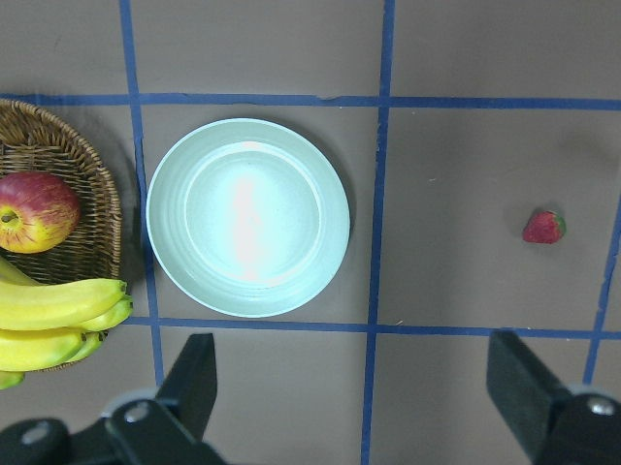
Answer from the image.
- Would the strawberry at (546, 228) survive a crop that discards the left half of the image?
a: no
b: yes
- b
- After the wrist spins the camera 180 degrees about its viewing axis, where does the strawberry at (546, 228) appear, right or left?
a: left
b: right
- a
